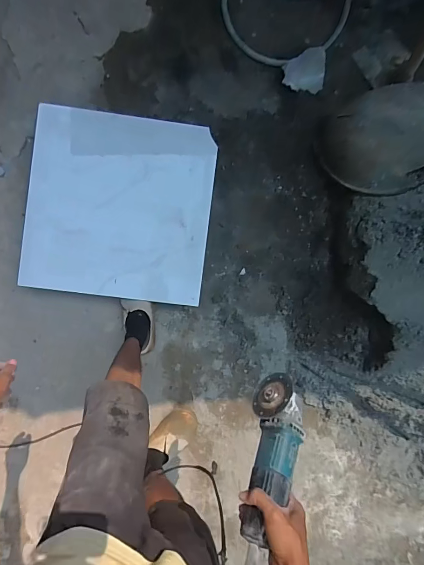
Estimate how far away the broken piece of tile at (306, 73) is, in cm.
121.6
